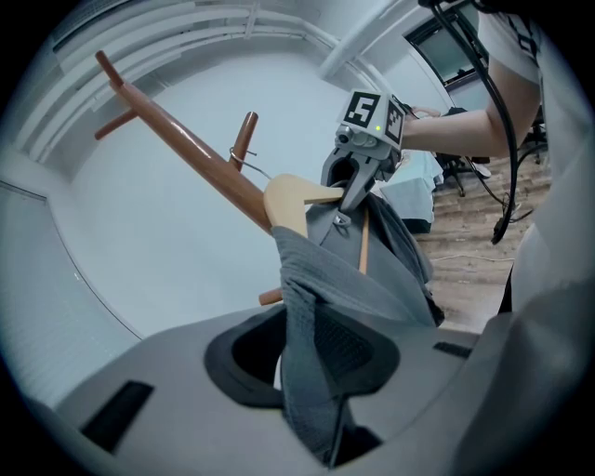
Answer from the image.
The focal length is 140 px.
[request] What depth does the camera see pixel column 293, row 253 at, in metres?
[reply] 0.113
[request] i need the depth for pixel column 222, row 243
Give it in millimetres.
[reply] 613
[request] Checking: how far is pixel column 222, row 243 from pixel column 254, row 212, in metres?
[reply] 0.585
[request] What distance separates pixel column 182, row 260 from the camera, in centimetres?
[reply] 52.3
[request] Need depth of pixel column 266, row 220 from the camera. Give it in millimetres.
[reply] 125
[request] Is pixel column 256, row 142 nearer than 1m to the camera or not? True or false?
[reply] True
